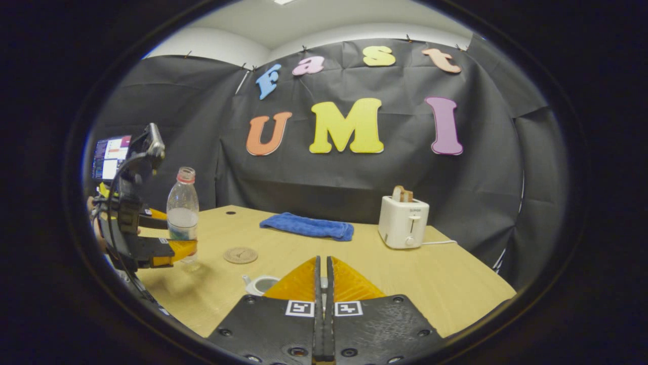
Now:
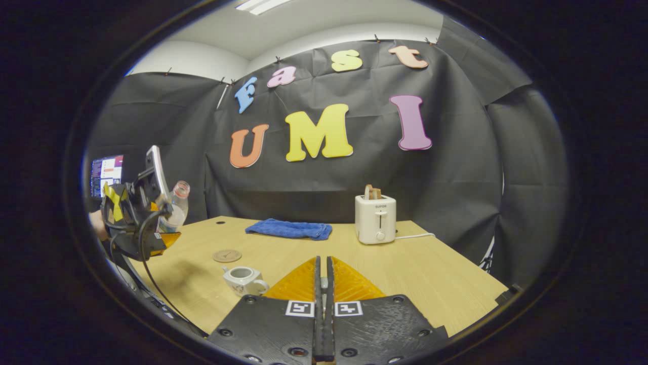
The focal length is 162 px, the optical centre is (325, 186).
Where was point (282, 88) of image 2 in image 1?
[309, 77]
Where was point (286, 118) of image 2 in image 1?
[313, 108]
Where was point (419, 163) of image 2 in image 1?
[447, 168]
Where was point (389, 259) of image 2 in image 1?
[418, 266]
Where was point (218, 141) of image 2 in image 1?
[235, 126]
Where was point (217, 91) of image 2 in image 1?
[237, 76]
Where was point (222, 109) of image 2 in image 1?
[241, 94]
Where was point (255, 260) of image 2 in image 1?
[273, 262]
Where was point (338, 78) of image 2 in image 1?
[370, 72]
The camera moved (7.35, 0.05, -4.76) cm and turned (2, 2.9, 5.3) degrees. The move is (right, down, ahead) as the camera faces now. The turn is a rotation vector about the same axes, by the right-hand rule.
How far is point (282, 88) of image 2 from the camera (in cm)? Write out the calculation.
In image 1: (309, 77)
Lens distortion: too large to triangulate
Estimated depth ≈ 86.8 cm
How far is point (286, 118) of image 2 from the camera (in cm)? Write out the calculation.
In image 1: (313, 108)
Lens distortion: too large to triangulate
Estimated depth ≈ 84.3 cm
